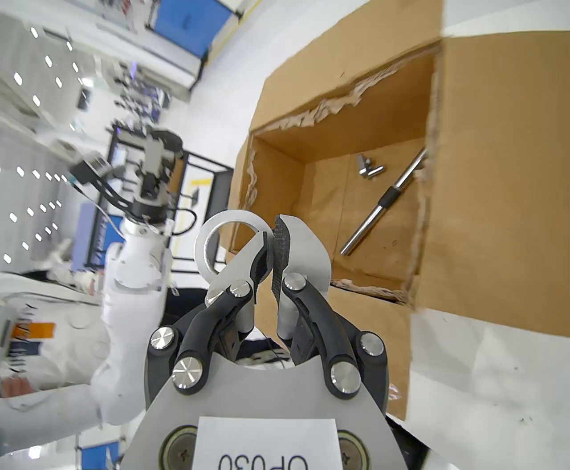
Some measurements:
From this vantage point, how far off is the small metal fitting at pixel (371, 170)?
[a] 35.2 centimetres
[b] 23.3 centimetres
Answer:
a
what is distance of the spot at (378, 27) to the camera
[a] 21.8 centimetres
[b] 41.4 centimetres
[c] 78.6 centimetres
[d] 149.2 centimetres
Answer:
a
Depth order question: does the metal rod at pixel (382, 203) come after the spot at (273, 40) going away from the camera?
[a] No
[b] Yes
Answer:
a
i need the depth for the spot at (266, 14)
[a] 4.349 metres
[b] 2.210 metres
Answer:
b
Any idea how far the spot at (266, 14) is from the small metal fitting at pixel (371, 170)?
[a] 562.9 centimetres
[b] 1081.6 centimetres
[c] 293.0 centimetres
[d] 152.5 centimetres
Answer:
c
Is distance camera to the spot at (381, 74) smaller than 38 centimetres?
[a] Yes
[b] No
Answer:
a
